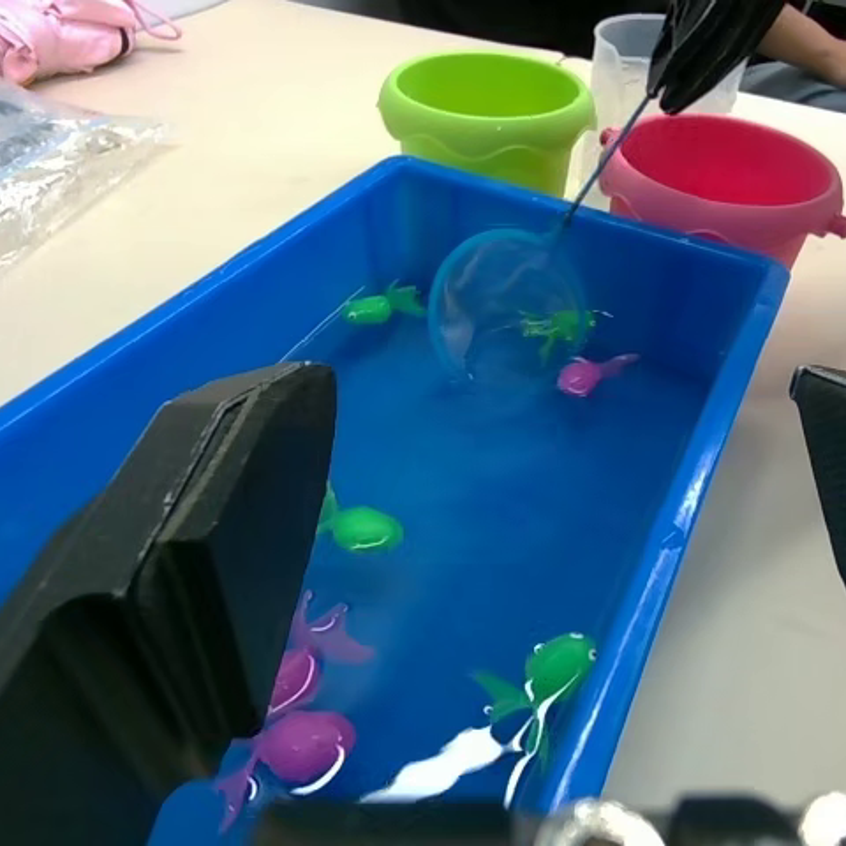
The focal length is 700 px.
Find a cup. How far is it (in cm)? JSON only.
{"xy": [464, 92], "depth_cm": 41.0}
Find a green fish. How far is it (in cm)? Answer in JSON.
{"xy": [362, 529], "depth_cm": 23.9}
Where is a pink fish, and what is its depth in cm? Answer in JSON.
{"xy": [582, 374], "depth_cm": 31.4}
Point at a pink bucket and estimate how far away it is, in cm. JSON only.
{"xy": [718, 177], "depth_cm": 37.8}
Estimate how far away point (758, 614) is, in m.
0.250
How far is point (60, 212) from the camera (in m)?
0.420
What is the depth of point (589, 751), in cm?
14.5
